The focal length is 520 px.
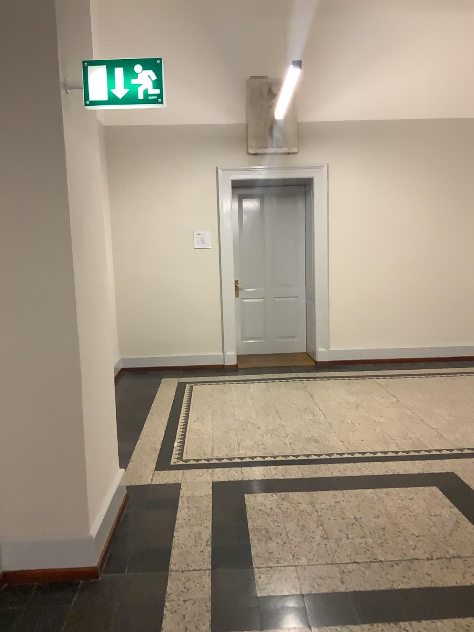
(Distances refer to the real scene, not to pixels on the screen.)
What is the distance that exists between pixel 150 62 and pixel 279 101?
266 centimetres

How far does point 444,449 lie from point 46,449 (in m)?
2.79

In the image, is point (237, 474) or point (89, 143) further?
point (237, 474)

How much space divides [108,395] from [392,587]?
1.67m

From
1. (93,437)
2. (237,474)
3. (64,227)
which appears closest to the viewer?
(64,227)

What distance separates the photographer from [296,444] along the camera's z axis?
3.97 m

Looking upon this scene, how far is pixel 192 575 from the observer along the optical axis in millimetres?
2430

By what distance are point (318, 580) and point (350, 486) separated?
95 centimetres

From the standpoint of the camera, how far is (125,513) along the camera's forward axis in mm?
2988

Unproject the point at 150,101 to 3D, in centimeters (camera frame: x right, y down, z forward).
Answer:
(-39, -94, 237)

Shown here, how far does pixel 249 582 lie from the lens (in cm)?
238

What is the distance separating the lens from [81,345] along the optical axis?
2.56 metres

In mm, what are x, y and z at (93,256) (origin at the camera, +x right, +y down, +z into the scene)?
(-751, -276, 2770)

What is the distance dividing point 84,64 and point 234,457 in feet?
8.73

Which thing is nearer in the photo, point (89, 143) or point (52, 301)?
point (52, 301)

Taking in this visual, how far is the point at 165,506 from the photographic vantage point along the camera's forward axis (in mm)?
3068

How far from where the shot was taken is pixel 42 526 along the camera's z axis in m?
2.47

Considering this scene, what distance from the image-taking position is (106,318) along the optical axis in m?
2.90

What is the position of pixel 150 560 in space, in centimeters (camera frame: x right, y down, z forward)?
(-41, 122, 255)

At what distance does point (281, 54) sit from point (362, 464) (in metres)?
3.52

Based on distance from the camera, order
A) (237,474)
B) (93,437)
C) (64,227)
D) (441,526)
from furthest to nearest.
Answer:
(237,474), (441,526), (93,437), (64,227)

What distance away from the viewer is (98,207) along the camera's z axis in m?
2.90
